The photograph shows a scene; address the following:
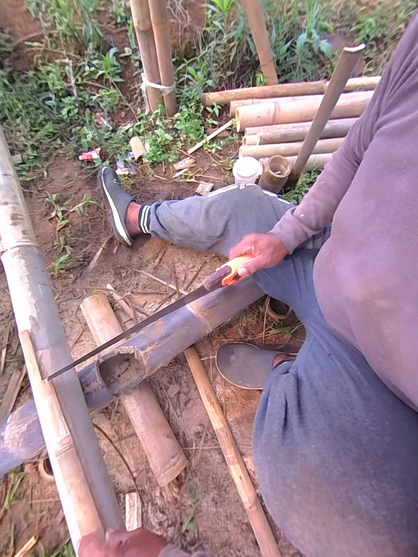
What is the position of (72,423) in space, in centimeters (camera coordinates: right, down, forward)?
(-23.4, 25.0, 36.9)

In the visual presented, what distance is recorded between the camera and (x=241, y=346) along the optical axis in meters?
0.576

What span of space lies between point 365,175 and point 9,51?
1535 mm

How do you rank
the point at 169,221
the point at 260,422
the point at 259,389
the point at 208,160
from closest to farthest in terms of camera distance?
the point at 260,422, the point at 259,389, the point at 169,221, the point at 208,160

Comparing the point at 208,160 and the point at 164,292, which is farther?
the point at 208,160

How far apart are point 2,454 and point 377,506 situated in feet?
1.946

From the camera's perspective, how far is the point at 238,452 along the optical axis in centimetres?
52.2

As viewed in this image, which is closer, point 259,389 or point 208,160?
point 259,389

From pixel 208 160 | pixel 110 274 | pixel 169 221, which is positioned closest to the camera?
pixel 169 221

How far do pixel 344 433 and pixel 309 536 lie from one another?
79 millimetres

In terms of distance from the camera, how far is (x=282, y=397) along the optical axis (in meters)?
0.265

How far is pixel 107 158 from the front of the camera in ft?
2.848

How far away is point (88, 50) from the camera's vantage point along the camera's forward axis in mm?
902

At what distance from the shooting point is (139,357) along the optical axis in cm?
48.0

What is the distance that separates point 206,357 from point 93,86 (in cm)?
122.0

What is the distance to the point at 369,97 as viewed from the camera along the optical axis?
2.690 feet

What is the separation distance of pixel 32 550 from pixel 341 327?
0.799 metres

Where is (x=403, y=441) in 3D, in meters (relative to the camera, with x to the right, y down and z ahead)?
(0.172, 0.145, 0.191)

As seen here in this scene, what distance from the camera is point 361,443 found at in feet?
0.584

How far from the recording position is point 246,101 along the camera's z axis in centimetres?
87.4

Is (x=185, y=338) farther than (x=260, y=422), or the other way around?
(x=185, y=338)

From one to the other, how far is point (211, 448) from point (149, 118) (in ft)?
3.871

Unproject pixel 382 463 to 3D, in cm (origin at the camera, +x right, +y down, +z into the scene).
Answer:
(13.5, 14.4, 16.7)
